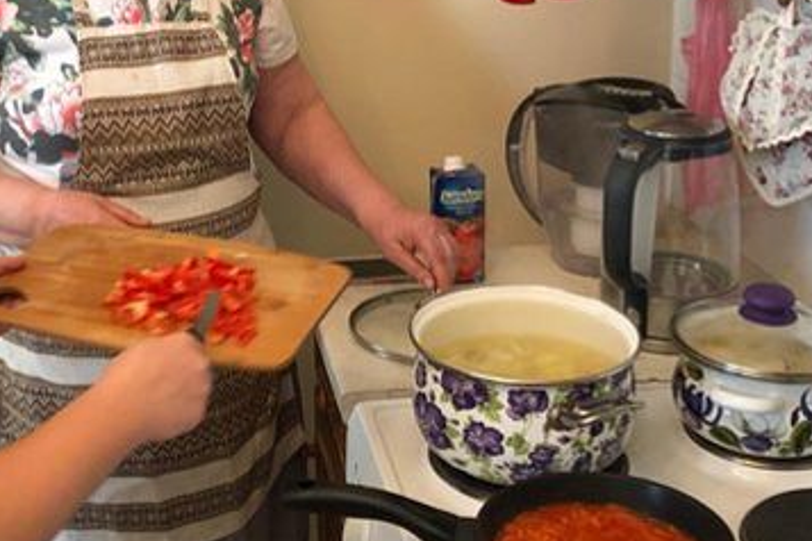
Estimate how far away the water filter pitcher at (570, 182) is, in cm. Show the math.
Edges: (655, 80), (564, 270)
True span ≈ 27.3 cm
Span in the image = sqrt((655 - 564)^2 + (270 - 80)^2) = 211 px
Focal length ≈ 1320 px
Distance from the camera = focal length * true span / span in the image = 1320 * 27.3 / 211 = 170.8 cm
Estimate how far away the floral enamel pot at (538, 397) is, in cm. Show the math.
Edges: (411, 387), (636, 387)
True span ≈ 19.8 cm
Span in the image = 636 - 411 = 225 px
Distance from the camera = focal length * true span / span in the image = 1320 * 19.8 / 225 = 116.2 cm
